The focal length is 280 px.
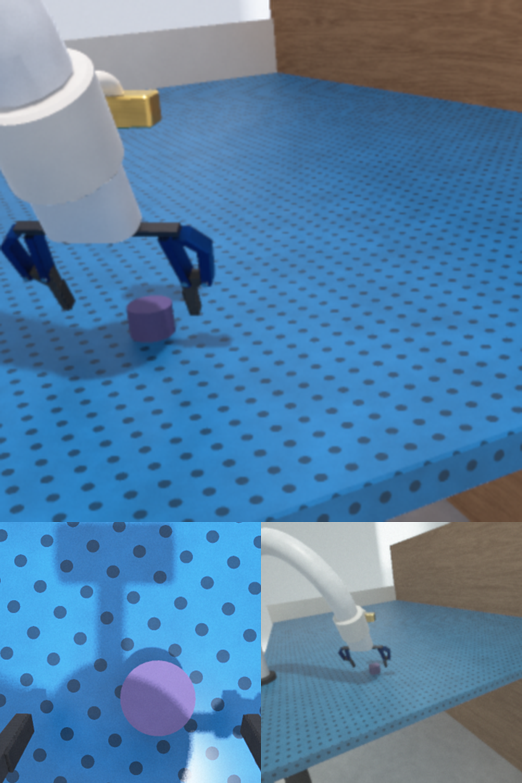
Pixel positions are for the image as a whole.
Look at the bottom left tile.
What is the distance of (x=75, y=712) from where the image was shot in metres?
0.158

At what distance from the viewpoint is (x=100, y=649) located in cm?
16.1

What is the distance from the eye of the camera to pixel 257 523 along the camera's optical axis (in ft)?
0.539

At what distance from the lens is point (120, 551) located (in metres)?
0.166

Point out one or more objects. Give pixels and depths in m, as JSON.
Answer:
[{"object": "cylinder", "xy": [158, 698], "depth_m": 0.133}]

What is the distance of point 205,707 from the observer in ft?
0.511

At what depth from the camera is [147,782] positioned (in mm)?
153

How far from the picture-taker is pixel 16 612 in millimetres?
165

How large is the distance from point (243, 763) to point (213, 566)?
11.1cm

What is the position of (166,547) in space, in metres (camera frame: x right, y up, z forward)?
(0.020, 0.060, 0.165)

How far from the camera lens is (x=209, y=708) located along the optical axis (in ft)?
0.510

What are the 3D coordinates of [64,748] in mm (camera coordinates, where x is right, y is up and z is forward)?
(-37, -53, 156)

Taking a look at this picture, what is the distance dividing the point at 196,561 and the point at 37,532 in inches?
3.68
